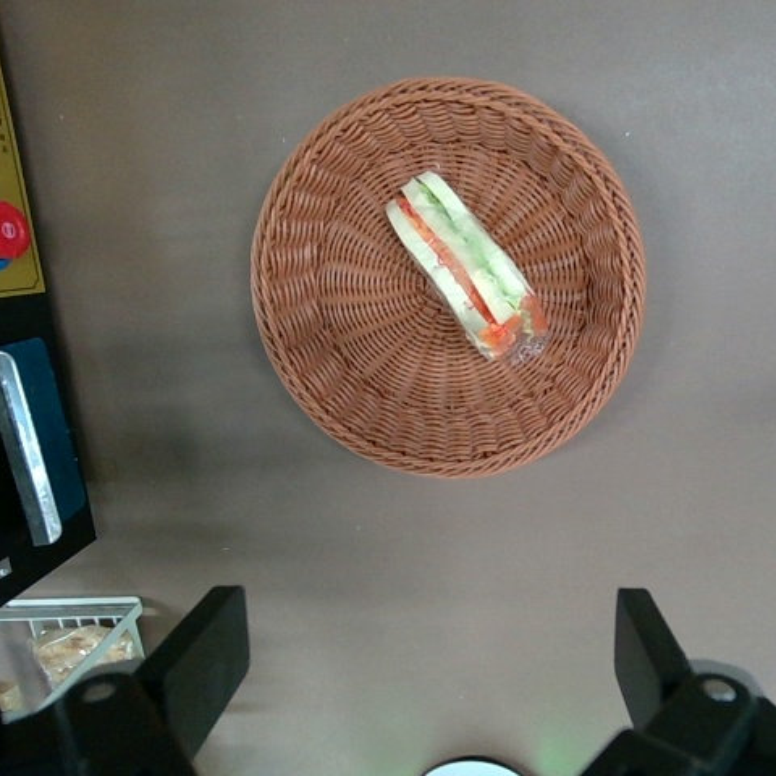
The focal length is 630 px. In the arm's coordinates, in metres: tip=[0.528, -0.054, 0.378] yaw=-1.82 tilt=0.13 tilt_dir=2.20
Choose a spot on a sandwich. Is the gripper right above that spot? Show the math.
Sandwich: pixel (466, 267)
Where the gripper would land: (503, 340)
Error right in the image ~ -0.019 m
Error up in the image ~ 0.066 m
Image right, in the arm's axes = (cos(yaw), sin(yaw)) = (cos(-1.82), sin(-1.82)) = (-0.247, -0.969)
Image up, in the arm's axes = (-sin(yaw), cos(yaw)) = (0.969, -0.247)
Move = error right * image right + error up * image up = -0.019 * (-0.247, -0.969) + 0.066 * (0.969, -0.247) = (0.069, 0.002) m
New position = tip + move = (0.528, -0.054) + (0.069, 0.002) = (0.597, -0.052) m
Length of the move = sqrt(0.069**2 + 0.002**2) = 0.069 m
Lined up (within 0.02 m)? 0.069 >= 0.02, so no
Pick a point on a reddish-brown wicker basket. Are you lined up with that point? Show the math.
Reddish-brown wicker basket: pixel (333, 324)
Where the gripper would land: (503, 340)
Error right in the image ~ -0.140 m
Error up in the image ~ 0.015 m
Image right, in the arm's axes = (cos(yaw), sin(yaw)) = (cos(-1.82), sin(-1.82)) = (-0.247, -0.969)
Image up, in the arm's axes = (-sin(yaw), cos(yaw)) = (0.969, -0.247)
Move = error right * image right + error up * image up = -0.140 * (-0.247, -0.969) + 0.015 * (0.969, -0.247) = (0.049, 0.132) m
New position = tip + move = (0.528, -0.054) + (0.049, 0.132) = (0.577, 0.078) m
Length of the move = sqrt(0.049**2 + 0.132**2) = 0.141 m
Lined up (within 0.02 m)? 0.141 >= 0.02, so no
